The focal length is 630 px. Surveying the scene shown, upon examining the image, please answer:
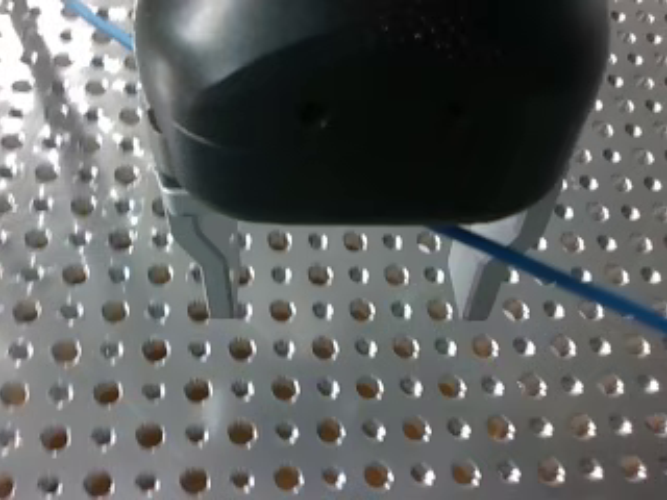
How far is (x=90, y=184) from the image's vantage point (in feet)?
0.761

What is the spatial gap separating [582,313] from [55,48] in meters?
0.233

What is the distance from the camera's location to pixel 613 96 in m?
0.291

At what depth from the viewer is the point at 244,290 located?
221 mm

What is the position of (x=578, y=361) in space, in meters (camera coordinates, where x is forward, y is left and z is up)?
(0.227, -0.086, -0.039)

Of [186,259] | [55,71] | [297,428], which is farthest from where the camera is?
[55,71]

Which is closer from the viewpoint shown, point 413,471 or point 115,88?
point 413,471

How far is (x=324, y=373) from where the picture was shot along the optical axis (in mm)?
211

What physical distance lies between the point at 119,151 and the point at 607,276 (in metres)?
0.193

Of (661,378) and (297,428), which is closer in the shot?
(297,428)

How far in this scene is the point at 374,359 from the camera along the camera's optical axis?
0.709 ft

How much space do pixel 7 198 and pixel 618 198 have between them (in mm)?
236

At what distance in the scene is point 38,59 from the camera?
0.840 feet

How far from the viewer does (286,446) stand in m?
0.198

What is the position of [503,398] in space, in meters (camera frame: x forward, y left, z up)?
(0.216, -0.057, -0.051)

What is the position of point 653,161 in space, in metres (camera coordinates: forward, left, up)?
(0.276, -0.134, 0.037)

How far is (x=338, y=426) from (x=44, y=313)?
10.4 cm

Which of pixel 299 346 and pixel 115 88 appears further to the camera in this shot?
pixel 115 88

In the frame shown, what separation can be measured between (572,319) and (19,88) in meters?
0.229

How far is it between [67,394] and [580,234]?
0.643 ft

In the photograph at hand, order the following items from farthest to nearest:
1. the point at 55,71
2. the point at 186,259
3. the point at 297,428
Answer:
the point at 55,71
the point at 186,259
the point at 297,428

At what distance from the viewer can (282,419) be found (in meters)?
0.202

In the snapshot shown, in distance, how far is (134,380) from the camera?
201 mm
